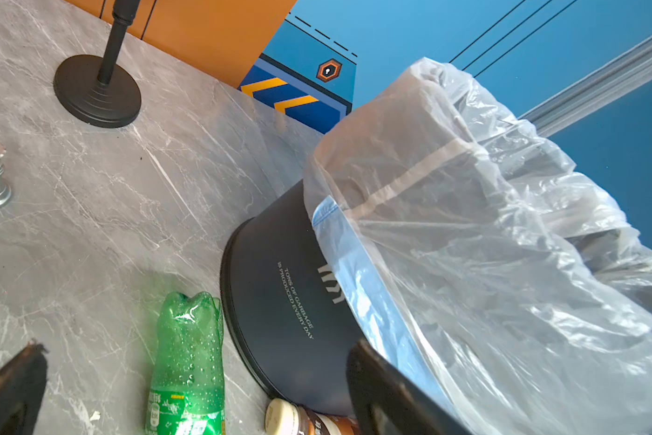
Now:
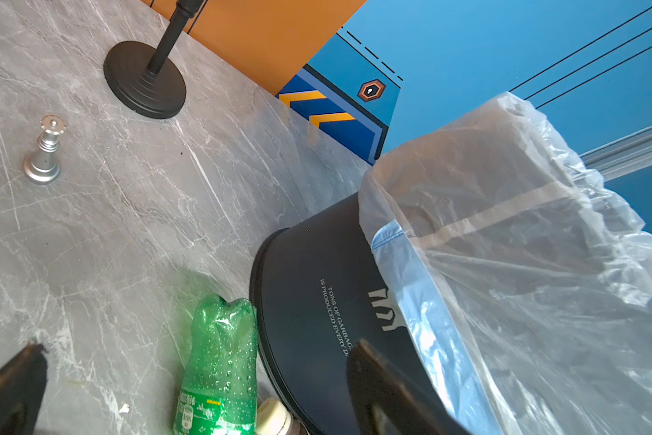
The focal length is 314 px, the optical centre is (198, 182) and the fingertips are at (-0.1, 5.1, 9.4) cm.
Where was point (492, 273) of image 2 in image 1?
[412, 234]
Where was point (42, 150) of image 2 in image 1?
out of view
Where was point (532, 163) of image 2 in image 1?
[436, 124]
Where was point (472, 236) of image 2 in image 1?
[393, 201]
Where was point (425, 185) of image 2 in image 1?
[354, 158]
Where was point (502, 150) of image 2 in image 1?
[412, 115]
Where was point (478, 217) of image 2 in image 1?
[397, 182]
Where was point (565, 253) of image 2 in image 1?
[468, 206]
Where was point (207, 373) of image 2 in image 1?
[171, 369]
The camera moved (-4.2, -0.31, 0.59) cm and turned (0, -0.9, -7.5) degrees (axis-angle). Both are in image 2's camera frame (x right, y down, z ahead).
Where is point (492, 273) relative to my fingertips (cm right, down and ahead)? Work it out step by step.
Match in image 1: (412, 234)
Lens distortion: small
Without the rotation = (412, 234) rotated by (0, 0.9, 7.5) degrees = (411, 263)
Shift in x = 411 − 492 = -81 px
Pixels from centre = 411 − 198 = 213 px
Depth = (focal length × move right − pixels from centre × move ahead) / shift = (314 × (-4.2) − 213 × 0.59) / (-81) = (-1318.8 − 125.67) / (-81) = -1444.47 / (-81) = 17.8 cm
Right of the camera ≈ 16.8 cm
Down from the camera ≈ 4.9 cm
Offset = (right, down, depth) − fingertips = (16.8, 4.9, 17.8) − (-0.1, 5.1, 9.4) = (16.9, -0.2, 8.4) cm
Would the fingertips close on that exact spot? no
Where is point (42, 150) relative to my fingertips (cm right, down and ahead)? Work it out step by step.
Match in image 1: out of view, so can't triangulate
Depth ≈ 25.9 cm
Right of the camera ≈ -12.8 cm
Down from the camera ≈ -2.4 cm
Offset = (right, down, depth) − fingertips = (-12.8, -2.4, 25.9) − (-0.1, 5.1, 9.4) = (-12.7, -7.5, 16.5) cm
Would the fingertips close on that exact spot? no
